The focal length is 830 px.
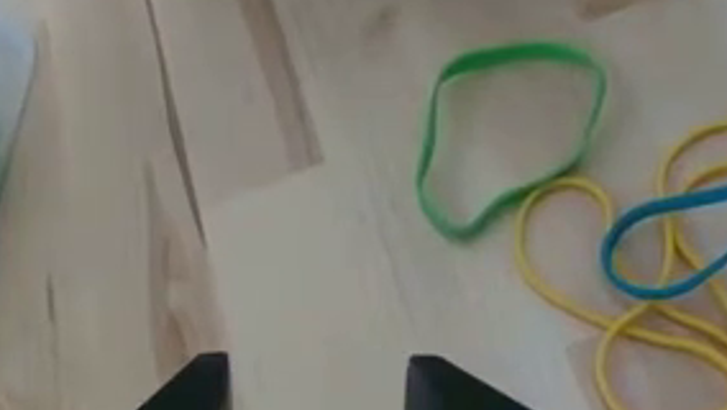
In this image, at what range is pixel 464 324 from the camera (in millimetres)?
231

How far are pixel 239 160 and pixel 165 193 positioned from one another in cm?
2.7

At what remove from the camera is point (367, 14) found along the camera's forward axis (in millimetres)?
286

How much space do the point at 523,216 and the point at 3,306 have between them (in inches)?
6.64

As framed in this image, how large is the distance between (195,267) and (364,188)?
0.058 meters

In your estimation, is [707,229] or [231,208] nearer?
[707,229]

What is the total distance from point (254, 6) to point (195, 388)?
0.745 feet

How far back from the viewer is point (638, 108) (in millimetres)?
250

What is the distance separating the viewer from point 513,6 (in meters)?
0.274

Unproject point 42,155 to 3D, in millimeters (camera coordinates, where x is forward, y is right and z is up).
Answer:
(289, -117, 18)

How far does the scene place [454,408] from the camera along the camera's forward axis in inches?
3.52

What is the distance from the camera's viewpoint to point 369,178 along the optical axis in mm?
257

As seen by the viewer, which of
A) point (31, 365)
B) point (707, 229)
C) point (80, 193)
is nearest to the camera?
point (707, 229)

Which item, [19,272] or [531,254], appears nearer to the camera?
[531,254]

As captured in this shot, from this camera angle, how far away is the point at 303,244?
0.825ft

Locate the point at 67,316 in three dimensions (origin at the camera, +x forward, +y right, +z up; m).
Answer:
(0.257, -0.096, -0.036)

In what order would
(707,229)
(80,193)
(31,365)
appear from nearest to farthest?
(707,229) < (31,365) < (80,193)

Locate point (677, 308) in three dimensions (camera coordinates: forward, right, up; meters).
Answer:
(0.221, 0.078, -0.027)

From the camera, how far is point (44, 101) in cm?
30.0

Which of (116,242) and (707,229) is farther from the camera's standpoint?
(116,242)

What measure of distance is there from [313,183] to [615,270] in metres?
0.091

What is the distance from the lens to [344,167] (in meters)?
0.261

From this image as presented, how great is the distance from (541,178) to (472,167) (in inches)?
0.77
